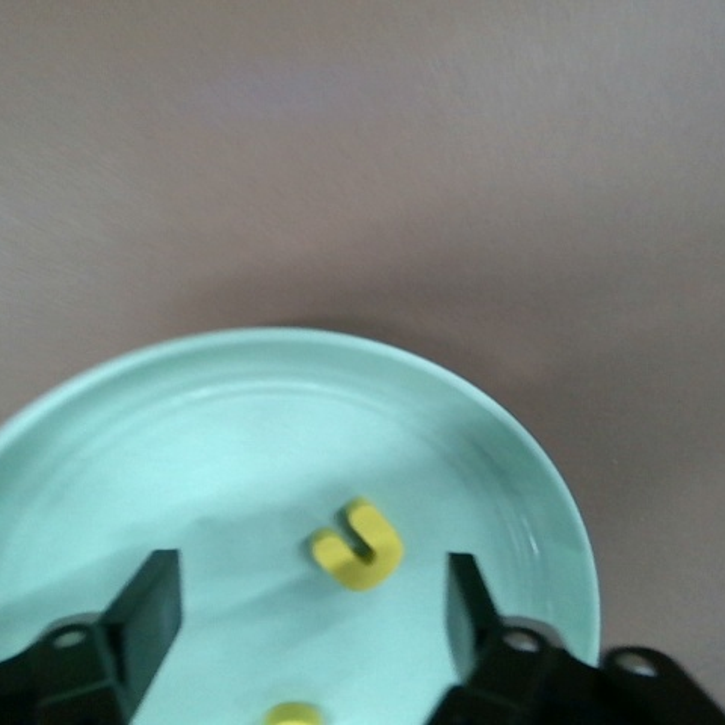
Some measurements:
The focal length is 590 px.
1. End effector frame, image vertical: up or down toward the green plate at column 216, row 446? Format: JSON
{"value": "up"}
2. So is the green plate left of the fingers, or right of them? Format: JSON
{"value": "left"}
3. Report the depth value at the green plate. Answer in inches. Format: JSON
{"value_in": 6.7}
